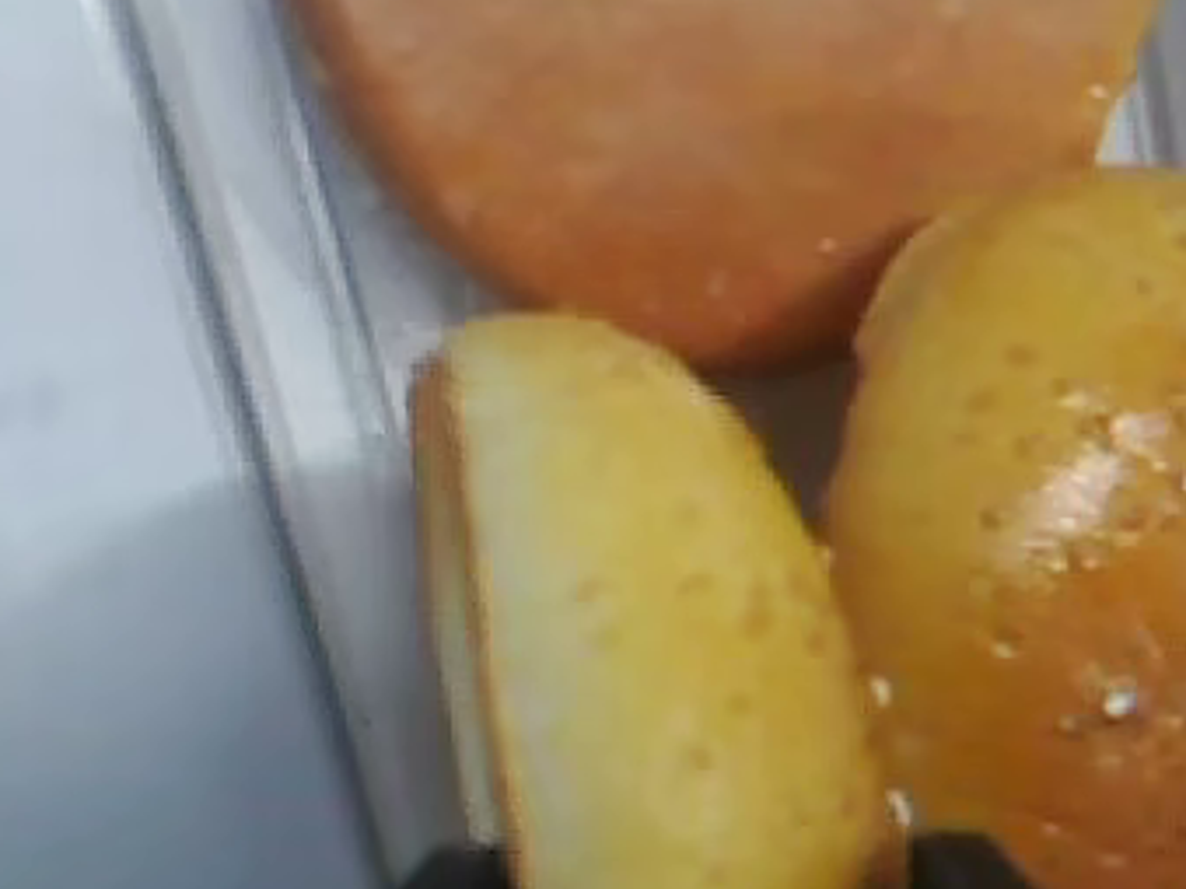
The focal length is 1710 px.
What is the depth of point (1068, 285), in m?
0.142
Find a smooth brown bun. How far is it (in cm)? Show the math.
Location: (669, 99)
Edges: (351, 120), (1103, 120)
Apparent size = 1103 - 351 = 752 px
True size ≈ 7.7 cm
Distance = focal length * true size / apparent size = 1710 * 7.7 / 752 = 17.5 cm
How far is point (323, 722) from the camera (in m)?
0.187
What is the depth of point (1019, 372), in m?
0.140
